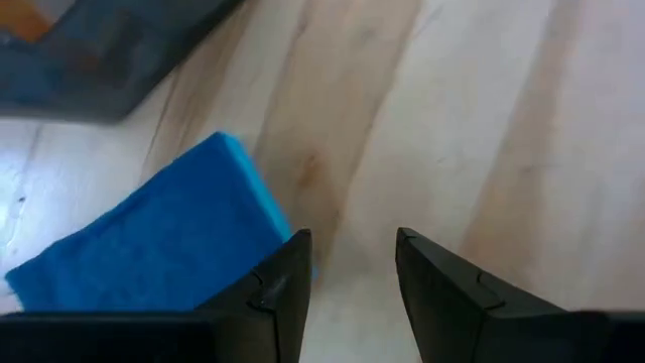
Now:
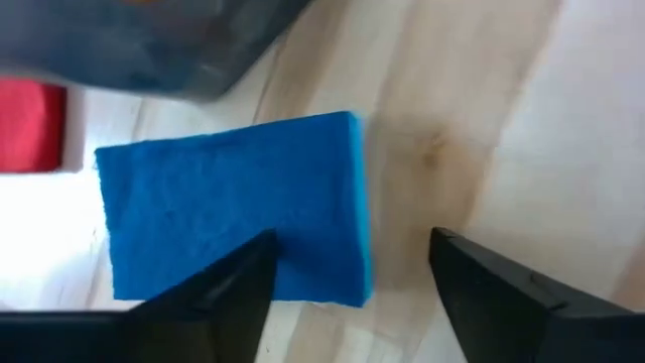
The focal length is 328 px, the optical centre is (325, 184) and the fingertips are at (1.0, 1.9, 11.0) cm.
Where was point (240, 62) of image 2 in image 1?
[138, 90]
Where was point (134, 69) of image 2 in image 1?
[24, 93]
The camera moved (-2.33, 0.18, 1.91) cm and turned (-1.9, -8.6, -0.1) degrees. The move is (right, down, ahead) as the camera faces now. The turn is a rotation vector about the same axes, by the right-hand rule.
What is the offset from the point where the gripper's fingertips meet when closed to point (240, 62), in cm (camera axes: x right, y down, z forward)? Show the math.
In image 1: (138, 90)
Lens distortion: small
Without the rotation = (138, 90) rotated by (1.9, 8.6, 0.1) degrees = (197, 85)
Parallax in x = 197 - 240 = -43 px
Pixels from centre = 197 - 325 = -128 px
Depth = (focal length * move right - pixels from centre * move ahead) / parallax = (328 * (-2.33) - (-128) * 1.91) / (-43) = (-764.24 - (-244.48)) / (-43) = -519.76 / (-43) = 12.1 cm
Right of the camera = (x - centre x) * depth / focal length = (240 - 325) * 12.1 / 328 = -3.1 cm
Down from the camera = (y - centre y) * depth / focal length = (62 - 184) * 12.1 / 328 = -4.5 cm
Offset = (right, down, depth) - fingertips = (-3.1, -4.5, 12.1) - (1.0, 1.9, 11.0) = (-4.1, -6.4, 1.1) cm
If I closed now, would that point be between the fingertips? no
